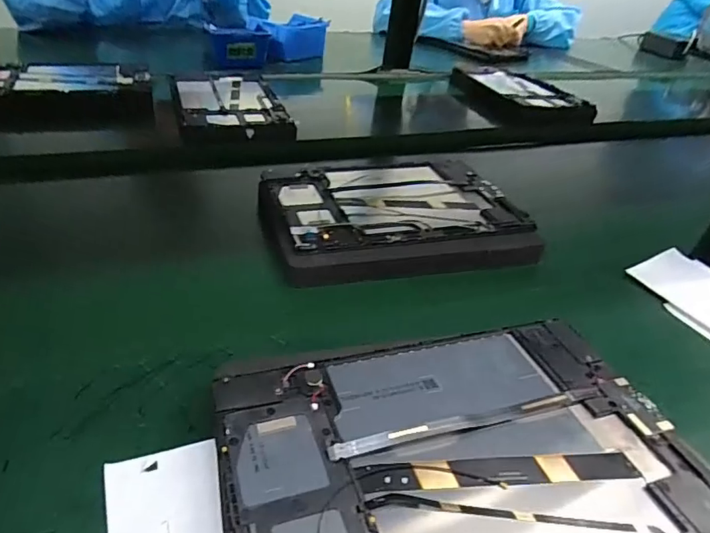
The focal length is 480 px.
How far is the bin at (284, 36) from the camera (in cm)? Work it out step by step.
Opposite edges: (248, 28), (328, 21)
True size ~ 15.6 cm
Size in the image = sqrt((328 - 248)**2 + (28 - 21)**2) = 80 px
Distance from the camera = focal length * true size / size in the image = 480 * 15.6 / 80 = 93.6 cm
